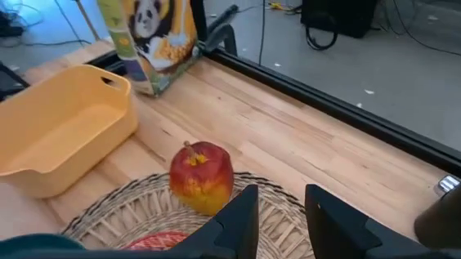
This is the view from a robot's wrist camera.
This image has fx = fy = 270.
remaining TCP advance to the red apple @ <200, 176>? The forward offset of the red apple @ <200, 176> from the gripper's fingertips along the gripper's axis is 155 mm.
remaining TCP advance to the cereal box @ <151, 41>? The forward offset of the cereal box @ <151, 41> from the gripper's fingertips along the gripper's axis is 384 mm.
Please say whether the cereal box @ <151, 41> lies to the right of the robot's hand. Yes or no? No
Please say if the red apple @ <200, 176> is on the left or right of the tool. Measured against the claw, the red apple @ <200, 176> lies left.
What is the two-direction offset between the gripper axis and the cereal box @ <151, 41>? The in-plane displacement from the gripper axis to the cereal box @ <151, 41> amounts to 193 mm left and 68 mm up.
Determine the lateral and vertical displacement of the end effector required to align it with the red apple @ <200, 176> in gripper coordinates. The alignment correction needed for the red apple @ <200, 176> in gripper coordinates is 73 mm left and 71 mm down.
